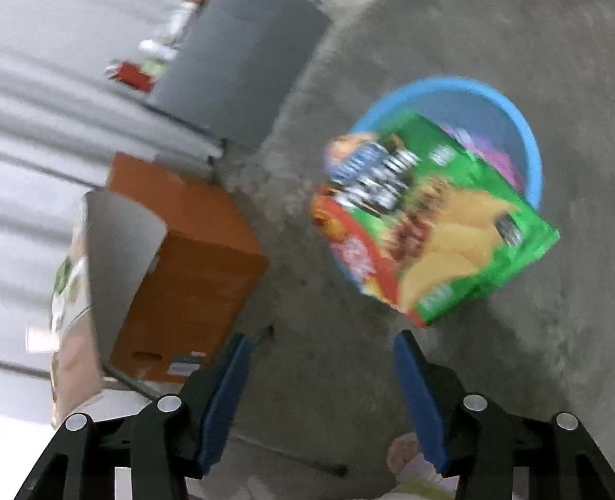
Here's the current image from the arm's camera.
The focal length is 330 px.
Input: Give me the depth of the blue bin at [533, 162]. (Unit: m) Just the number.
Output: 0.210
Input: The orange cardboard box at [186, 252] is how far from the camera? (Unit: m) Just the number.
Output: 0.649
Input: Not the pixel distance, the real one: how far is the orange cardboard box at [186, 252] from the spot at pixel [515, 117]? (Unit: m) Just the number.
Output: 0.620
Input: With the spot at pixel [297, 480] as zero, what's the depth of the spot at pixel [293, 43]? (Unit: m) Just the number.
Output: 0.337
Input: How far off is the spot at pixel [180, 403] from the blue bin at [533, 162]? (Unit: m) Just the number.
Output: 0.279
